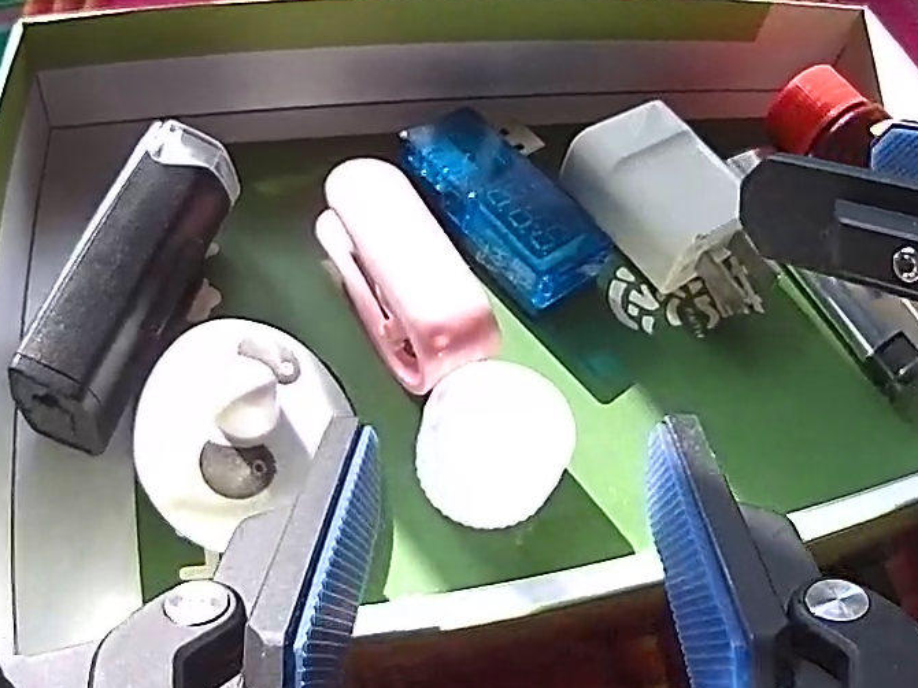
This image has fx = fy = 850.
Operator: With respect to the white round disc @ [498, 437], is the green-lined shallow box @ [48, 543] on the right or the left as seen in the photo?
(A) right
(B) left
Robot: B
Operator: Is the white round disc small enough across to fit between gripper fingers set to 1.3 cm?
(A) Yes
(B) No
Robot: B
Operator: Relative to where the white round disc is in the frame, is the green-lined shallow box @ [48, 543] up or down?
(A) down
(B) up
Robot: A
